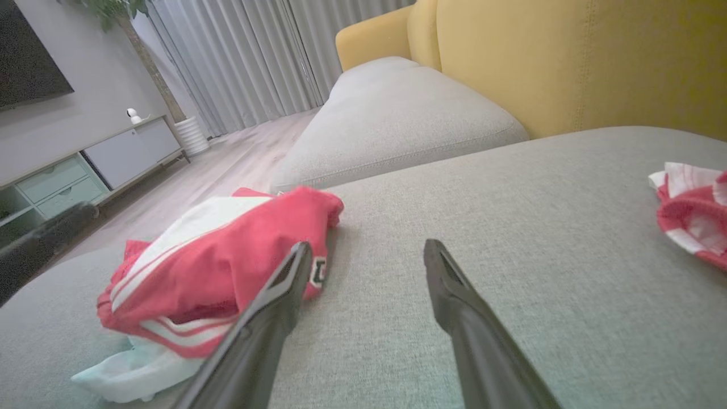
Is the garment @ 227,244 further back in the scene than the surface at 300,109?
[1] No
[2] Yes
[1]
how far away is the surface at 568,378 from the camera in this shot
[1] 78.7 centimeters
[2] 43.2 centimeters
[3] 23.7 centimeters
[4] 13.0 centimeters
[4]
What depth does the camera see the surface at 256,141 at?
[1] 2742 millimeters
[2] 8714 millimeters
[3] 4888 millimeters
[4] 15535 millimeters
[1]
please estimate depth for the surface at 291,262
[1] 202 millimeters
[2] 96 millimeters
[2]
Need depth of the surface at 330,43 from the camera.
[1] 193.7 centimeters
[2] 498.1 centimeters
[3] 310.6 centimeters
[3]
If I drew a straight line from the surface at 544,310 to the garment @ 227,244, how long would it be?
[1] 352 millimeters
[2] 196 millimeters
[2]
